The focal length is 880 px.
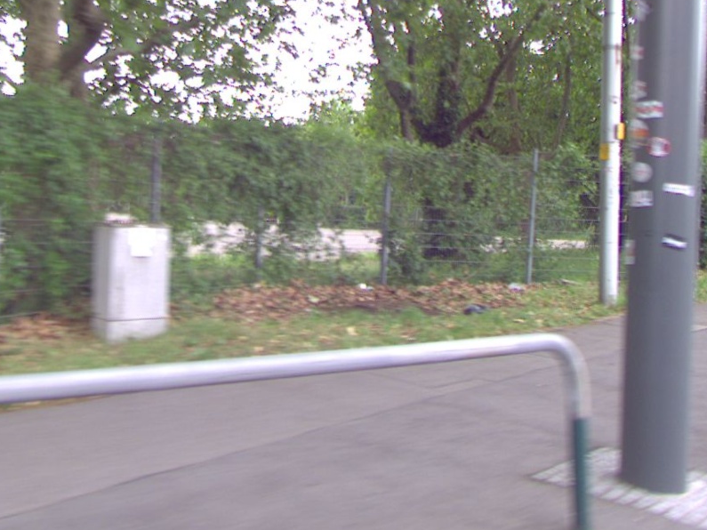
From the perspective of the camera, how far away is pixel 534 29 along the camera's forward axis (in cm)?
1592

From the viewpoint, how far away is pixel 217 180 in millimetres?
10615

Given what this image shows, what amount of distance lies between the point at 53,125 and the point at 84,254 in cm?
135

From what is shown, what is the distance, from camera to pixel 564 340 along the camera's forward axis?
8.81m

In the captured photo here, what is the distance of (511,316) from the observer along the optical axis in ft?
33.1

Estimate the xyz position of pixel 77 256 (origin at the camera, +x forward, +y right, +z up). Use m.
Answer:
(7.88, -2.53, 0.07)

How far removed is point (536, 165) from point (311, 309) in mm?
5451

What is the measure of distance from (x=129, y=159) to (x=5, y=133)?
83.4 inches

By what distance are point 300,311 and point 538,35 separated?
8.30 metres

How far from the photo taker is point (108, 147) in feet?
27.6

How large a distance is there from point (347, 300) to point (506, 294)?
2.64m

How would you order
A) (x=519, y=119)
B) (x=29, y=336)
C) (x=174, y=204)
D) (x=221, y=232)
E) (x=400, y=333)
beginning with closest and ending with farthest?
(x=29, y=336), (x=400, y=333), (x=174, y=204), (x=221, y=232), (x=519, y=119)

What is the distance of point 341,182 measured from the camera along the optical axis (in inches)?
482

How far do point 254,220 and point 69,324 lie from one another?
13.0ft

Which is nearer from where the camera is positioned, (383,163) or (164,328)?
(164,328)

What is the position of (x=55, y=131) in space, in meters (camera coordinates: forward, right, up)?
(7.28, -2.56, 1.10)

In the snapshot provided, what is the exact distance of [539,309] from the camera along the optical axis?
11.0 metres

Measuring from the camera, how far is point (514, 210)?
1410cm

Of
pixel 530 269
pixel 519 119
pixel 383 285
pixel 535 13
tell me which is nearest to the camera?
pixel 383 285

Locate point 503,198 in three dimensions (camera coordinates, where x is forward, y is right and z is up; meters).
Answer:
(14.05, 2.28, 1.01)

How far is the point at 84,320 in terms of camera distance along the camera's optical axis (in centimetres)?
780

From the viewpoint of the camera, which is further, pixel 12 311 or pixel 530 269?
pixel 530 269

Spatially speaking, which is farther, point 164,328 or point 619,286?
point 619,286
